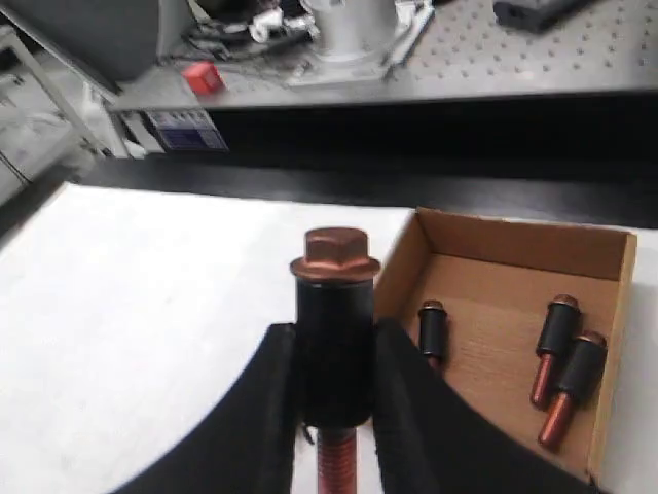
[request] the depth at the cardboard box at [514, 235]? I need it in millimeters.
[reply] 425 mm
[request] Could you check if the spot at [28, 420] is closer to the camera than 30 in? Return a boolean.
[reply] True
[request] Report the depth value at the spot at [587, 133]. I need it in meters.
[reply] 0.54 m
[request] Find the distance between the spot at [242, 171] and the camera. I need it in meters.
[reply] 0.76 m
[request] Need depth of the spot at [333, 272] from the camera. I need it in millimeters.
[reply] 106 mm
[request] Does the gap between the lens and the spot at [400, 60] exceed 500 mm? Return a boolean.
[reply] True
